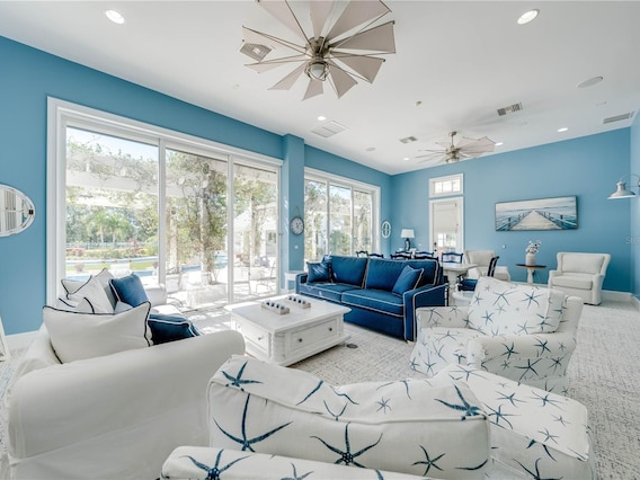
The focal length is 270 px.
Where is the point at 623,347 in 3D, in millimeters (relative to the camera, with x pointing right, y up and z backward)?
(3290, -1173, -3103)

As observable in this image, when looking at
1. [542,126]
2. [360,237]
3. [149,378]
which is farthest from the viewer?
[360,237]

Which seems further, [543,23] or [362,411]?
[543,23]

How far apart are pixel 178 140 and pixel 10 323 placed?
2965 millimetres

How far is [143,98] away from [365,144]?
13.9ft

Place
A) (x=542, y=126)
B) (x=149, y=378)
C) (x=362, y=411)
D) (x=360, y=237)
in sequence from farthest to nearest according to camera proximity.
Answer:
1. (x=360, y=237)
2. (x=542, y=126)
3. (x=149, y=378)
4. (x=362, y=411)

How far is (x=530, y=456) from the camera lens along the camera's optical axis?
1.00 m

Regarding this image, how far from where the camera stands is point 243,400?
56 cm

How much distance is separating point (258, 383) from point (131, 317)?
103 centimetres

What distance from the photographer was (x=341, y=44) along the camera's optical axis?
2394 millimetres

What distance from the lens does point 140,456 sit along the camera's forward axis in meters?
1.15

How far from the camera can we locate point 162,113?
3.72 m

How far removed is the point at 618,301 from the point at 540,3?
18.6ft

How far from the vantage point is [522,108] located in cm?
445

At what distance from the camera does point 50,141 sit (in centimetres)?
281

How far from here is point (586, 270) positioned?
17.6 ft

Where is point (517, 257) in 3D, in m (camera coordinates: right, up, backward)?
(4.58, -0.41, -6.50)

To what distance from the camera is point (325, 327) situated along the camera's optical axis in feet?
9.13

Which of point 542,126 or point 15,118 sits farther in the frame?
point 542,126

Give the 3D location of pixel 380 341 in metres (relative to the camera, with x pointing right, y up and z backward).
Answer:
(0.67, -1.17, -3.10)

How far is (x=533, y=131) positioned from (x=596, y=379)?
4.81m

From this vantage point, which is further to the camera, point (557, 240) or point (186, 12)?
point (557, 240)

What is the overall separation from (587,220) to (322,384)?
7.54m
